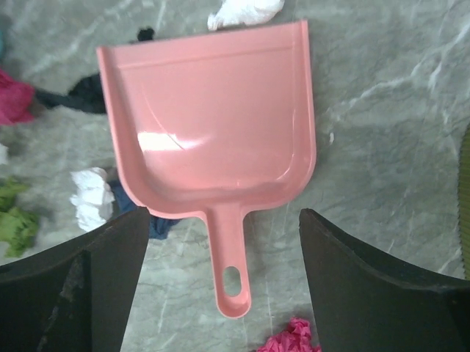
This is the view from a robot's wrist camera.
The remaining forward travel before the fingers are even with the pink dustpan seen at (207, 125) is ten centimetres.
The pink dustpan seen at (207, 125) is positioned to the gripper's left.
